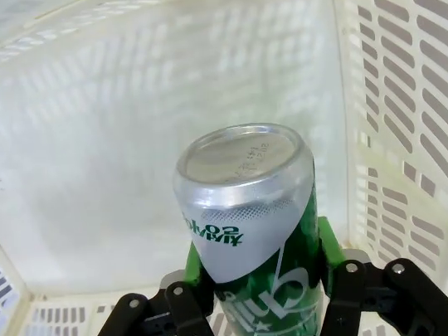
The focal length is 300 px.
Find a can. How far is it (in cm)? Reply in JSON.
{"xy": [245, 176], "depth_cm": 9.5}
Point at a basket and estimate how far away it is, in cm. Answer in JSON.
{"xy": [376, 54], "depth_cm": 16.1}
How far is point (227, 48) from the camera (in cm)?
19.3
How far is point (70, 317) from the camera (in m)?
0.23
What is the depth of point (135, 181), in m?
0.22
